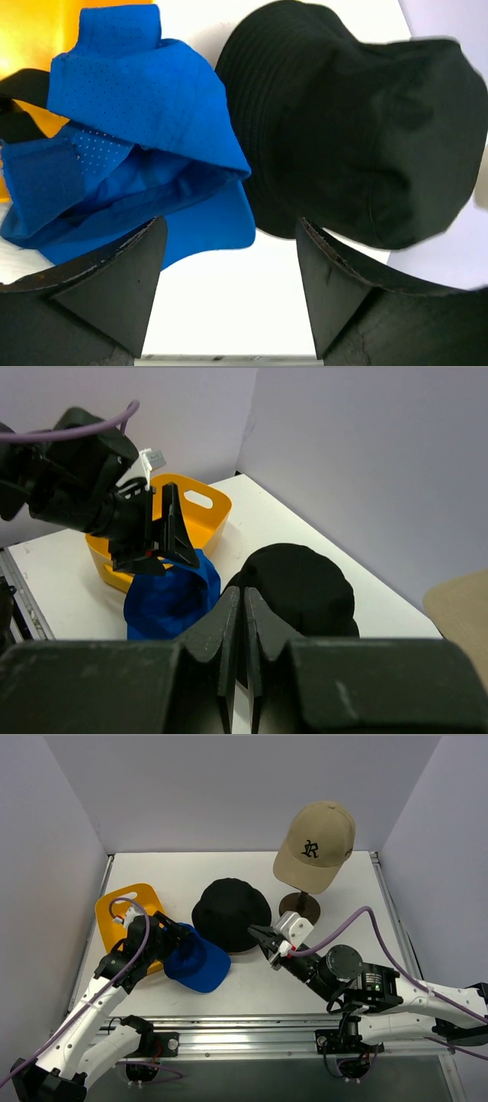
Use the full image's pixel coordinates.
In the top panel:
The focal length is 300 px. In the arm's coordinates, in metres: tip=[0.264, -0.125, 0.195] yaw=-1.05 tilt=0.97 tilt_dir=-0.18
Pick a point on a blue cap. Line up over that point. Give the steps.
Blue cap: at (129, 136)
Going straight down, the gripper lands at: (107, 175)
Error right in the image ≈ -0.027 m (measured in the arm's xy plane; from this camera angle, the point appears right of the landing spot)
Error up in the image ≈ 0.041 m
Image right, in the arm's axes = (cos(yaw), sin(yaw)) = (cos(-1.05), sin(-1.05)) = (0.498, -0.867)
Image up, in the arm's axes = (-sin(yaw), cos(yaw)) = (0.867, 0.498)
Move = error right * image right + error up * image up = -0.027 * (0.498, -0.867) + 0.041 * (0.867, 0.498) = (0.022, 0.044) m
Target = tip + move = (0.264, -0.125) + (0.022, 0.044) = (0.286, -0.081) m
Distance to move = sqrt(0.022^2 + 0.044^2) = 0.049 m
Lined up before moving (within 0.02 m)? 0.049 >= 0.02, so no
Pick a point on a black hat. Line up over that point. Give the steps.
Black hat: at (358, 129)
Going straight down, the gripper lands at: (107, 175)
Error right in the image ≈ 0.088 m
Error up in the image ≈ 0.044 m
Image right, in the arm's axes = (cos(yaw), sin(yaw)) = (cos(-1.05), sin(-1.05)) = (0.498, -0.867)
Image up, in the arm's axes = (-sin(yaw), cos(yaw)) = (0.867, 0.498)
Move = error right * image right + error up * image up = 0.088 * (0.498, -0.867) + 0.044 * (0.867, 0.498) = (0.082, -0.054) m
Target = tip + move = (0.264, -0.125) + (0.082, -0.054) = (0.346, -0.179) m
Distance to move = sqrt(0.082^2 + (-0.054)^2) = 0.098 m
Lined up before moving (within 0.02 m)? 0.098 >= 0.02, so no
